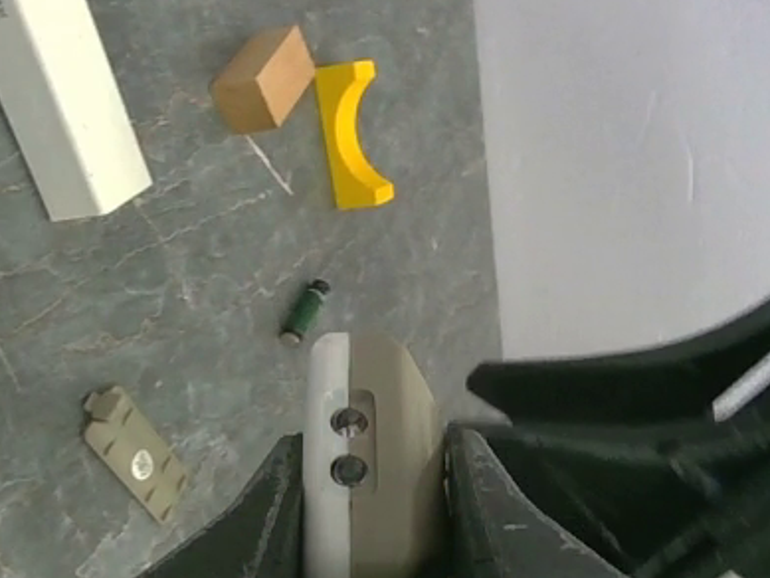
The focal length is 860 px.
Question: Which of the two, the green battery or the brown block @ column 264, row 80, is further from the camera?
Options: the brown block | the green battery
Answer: the green battery

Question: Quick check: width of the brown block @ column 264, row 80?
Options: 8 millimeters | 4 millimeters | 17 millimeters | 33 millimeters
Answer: 33 millimeters

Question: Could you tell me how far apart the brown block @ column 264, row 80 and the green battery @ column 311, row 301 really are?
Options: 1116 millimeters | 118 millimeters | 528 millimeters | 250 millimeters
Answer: 118 millimeters

